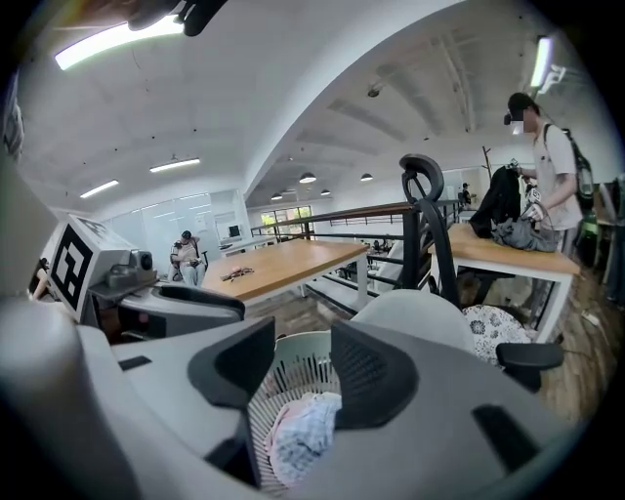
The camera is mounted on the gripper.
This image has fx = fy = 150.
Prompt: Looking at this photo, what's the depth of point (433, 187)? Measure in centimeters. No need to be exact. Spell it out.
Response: thirty centimetres

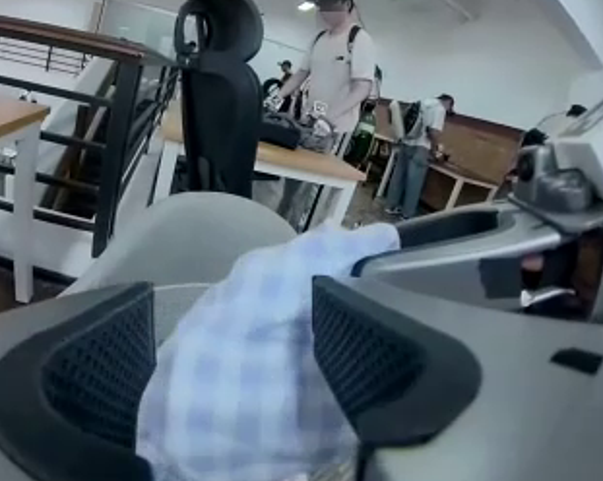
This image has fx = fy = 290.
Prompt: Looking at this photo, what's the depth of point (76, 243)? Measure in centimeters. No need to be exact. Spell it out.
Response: one hundred three centimetres

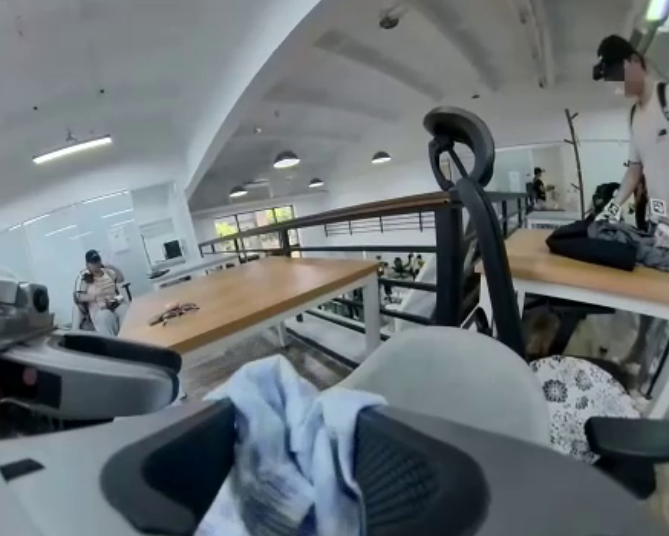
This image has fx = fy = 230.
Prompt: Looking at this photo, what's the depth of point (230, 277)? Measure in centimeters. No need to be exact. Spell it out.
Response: one hundred twelve centimetres

